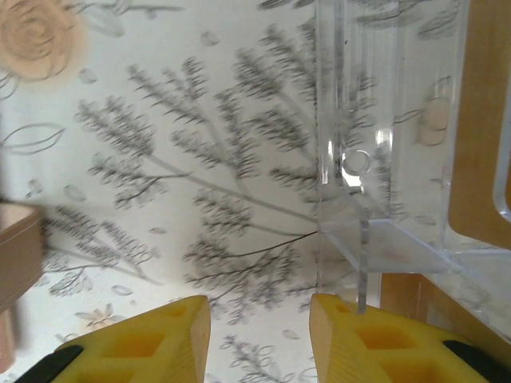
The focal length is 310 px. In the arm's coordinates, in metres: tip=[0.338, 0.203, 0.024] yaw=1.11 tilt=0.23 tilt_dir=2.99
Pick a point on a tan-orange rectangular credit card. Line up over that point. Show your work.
Tan-orange rectangular credit card: at (476, 219)
Where the gripper would land: (263, 289)
Error right in the image ≈ 0.061 m
Error up in the image ≈ 0.027 m
Image right, in the arm's axes = (cos(yaw), sin(yaw)) = (cos(1.11), sin(1.11)) = (0.445, 0.896)
Image up, in the arm's axes = (-sin(yaw), cos(yaw)) = (-0.896, 0.445)
Move = error right · image right + error up · image up = 0.061 · (0.445, 0.896) + 0.027 · (-0.896, 0.445) = (0.003, 0.067) m
Target = tip + move = (0.338, 0.203) + (0.003, 0.067) = (0.341, 0.270) m
Distance to move = √(0.003² + 0.067²) = 0.067 m
Lined up to begin with (within 0.02 m)? 0.067 ≥ 0.02, so no
